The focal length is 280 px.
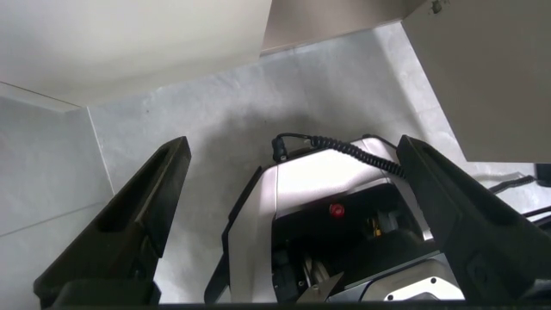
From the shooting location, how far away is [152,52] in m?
0.426

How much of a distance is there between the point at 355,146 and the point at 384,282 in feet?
0.854

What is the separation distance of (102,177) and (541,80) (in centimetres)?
94.5

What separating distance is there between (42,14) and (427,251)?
58.8cm

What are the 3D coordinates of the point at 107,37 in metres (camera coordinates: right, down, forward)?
(-0.206, -0.151, 0.347)

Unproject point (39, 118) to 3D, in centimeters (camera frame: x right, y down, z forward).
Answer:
(-44.0, -7.6, 52.6)

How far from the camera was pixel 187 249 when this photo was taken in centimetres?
77.5

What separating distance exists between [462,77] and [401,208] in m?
0.324

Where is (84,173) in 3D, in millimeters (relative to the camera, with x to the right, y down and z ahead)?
(-427, 33, 636)

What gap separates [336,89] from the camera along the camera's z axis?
0.814 m

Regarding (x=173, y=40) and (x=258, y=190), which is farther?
(x=258, y=190)

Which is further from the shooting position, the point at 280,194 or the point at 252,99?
the point at 252,99

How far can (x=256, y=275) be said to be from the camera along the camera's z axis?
588 millimetres

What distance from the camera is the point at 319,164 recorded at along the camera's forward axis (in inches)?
22.56

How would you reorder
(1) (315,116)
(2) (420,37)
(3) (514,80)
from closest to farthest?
1. (3) (514,80)
2. (2) (420,37)
3. (1) (315,116)

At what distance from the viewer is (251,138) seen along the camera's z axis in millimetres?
784

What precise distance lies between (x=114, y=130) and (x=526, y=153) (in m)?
0.943

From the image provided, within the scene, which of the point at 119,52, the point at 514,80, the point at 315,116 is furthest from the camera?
the point at 315,116

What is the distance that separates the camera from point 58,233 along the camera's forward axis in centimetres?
50.6

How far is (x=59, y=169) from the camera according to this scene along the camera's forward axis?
0.554 metres

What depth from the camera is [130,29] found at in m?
0.349

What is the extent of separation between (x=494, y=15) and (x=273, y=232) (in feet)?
1.900

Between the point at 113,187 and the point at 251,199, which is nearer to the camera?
the point at 251,199
